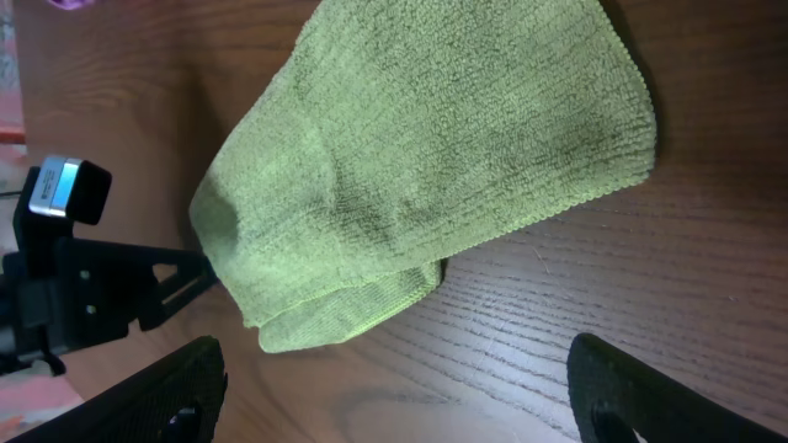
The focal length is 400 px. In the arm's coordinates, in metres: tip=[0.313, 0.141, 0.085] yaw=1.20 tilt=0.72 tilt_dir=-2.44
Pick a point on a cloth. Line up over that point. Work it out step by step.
Cloth: at (450, 117)
Where the gripper would land: (529, 283)
Offset right in the image ≈ -0.034 m
Offset up in the image ≈ 0.071 m
Image right, in the arm's axes = (cos(yaw), sin(yaw)) = (cos(1.20), sin(1.20)) = (0.362, 0.932)
Image up, in the arm's axes = (-sin(yaw), cos(yaw)) = (-0.932, 0.362)
Move = offset right · image right + offset up · image up = -0.034 · (0.362, 0.932) + 0.071 · (-0.932, 0.362) = (-0.078, -0.006) m
New position = tip + move = (0.313, 0.141) + (-0.078, -0.006) = (0.235, 0.135) m
Length of the move = √((-0.078)² + (-0.006)²) = 0.078 m
Lined up before the move (within 0.02 m)? 0.078 ≥ 0.02, so no
